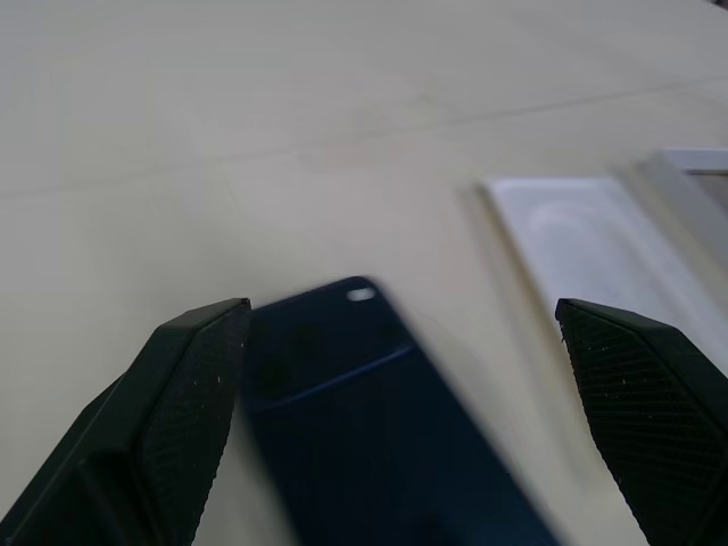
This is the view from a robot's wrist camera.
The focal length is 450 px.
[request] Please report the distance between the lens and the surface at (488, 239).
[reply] ~23.2 centimetres
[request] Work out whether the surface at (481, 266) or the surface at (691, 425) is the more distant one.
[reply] the surface at (481, 266)
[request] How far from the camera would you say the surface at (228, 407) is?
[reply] ~8.6 centimetres
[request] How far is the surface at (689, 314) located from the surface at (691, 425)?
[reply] ~19.8 centimetres
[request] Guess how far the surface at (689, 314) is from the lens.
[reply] ~22.2 centimetres
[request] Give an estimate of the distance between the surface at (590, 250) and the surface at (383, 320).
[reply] ~13.2 centimetres
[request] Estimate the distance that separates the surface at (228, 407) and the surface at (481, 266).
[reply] ~16.0 centimetres
